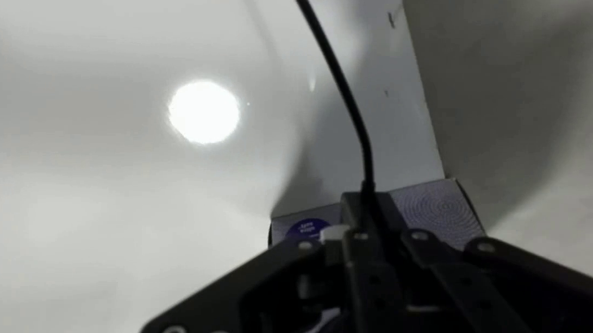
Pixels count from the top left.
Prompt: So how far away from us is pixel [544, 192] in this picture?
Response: 26.0 cm.

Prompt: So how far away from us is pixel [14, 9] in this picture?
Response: 15.0 cm.

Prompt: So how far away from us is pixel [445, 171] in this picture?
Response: 23.7 cm.

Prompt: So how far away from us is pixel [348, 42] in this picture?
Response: 17.0 cm.

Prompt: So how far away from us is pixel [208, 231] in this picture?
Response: 25.1 cm.

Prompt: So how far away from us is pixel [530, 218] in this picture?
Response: 28.0 cm.

